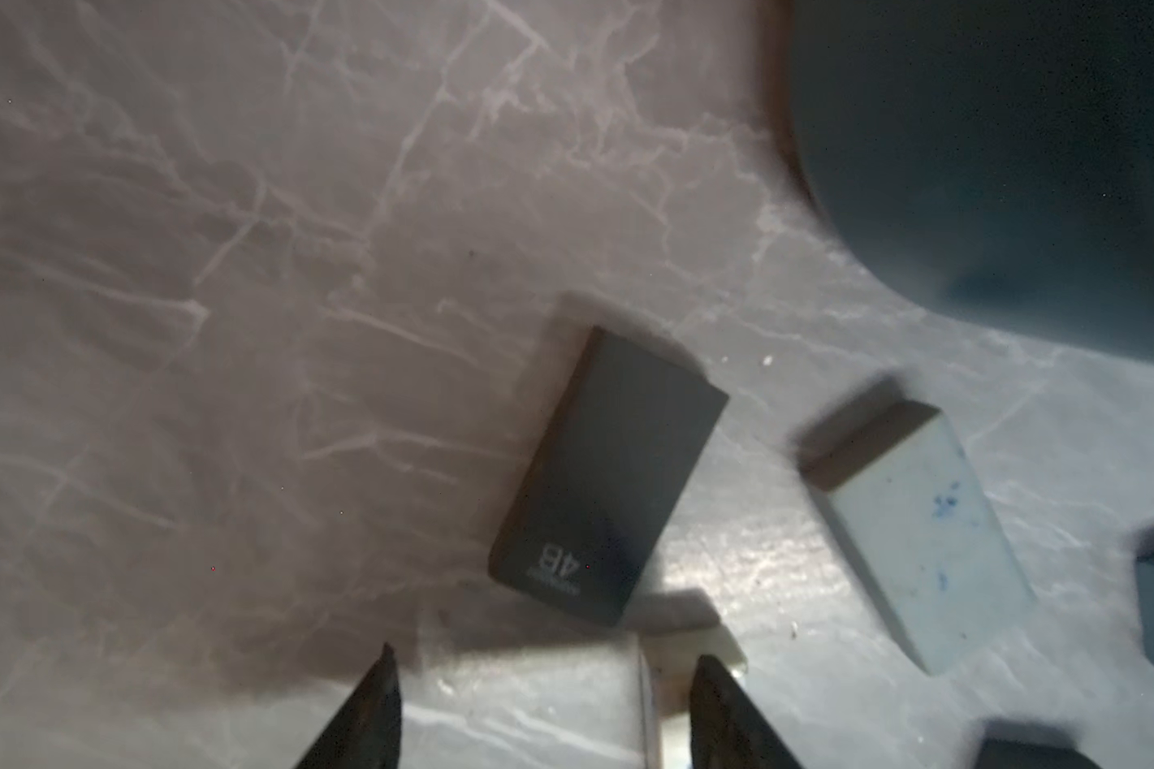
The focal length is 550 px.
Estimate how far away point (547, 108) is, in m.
0.090
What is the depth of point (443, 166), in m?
0.090
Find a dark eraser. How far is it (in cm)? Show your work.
Location: (635, 416)
Edges: (549, 603), (663, 359)
Size in the image = √((663 - 549)² + (603 - 359)²) = 269 px
Real size ≈ 4.4 cm
Depth = focal length × real size / size in the image = 550 × 4.4 / 269 = 9.0 cm
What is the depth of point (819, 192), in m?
0.086
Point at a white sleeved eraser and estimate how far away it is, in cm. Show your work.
Location: (895, 486)
Edges: (862, 431), (986, 641)
Size in the image = √((986 - 862)² + (641 - 431)²) = 244 px
Real size ≈ 4.5 cm
Depth = focal length × real size / size in the image = 550 × 4.5 / 244 = 10.1 cm
